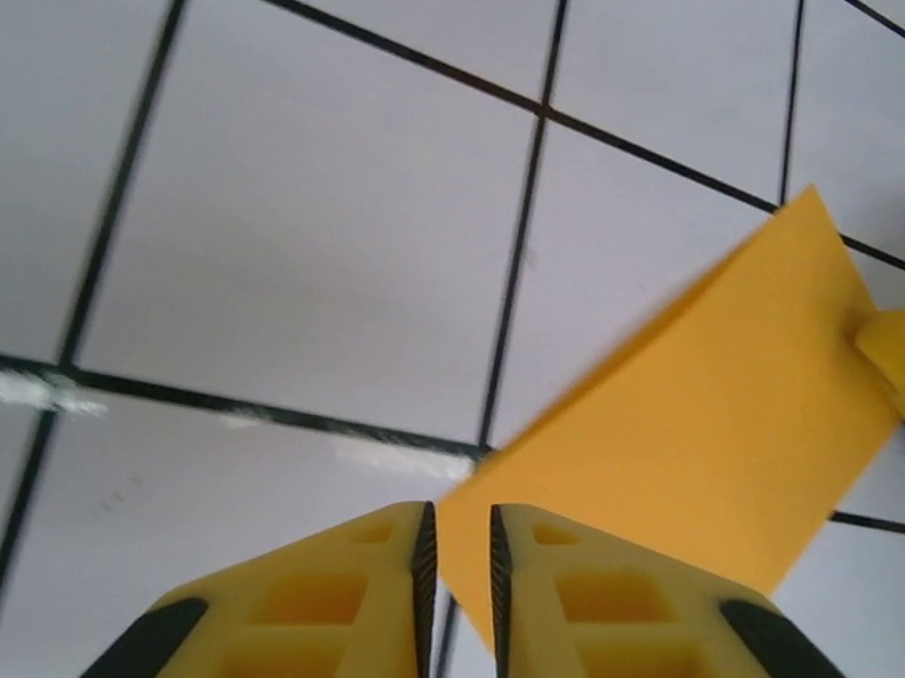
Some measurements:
How big is the gap between the gripper tips and the paper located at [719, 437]?
(1) 0.08 m (2) 0.14 m

2

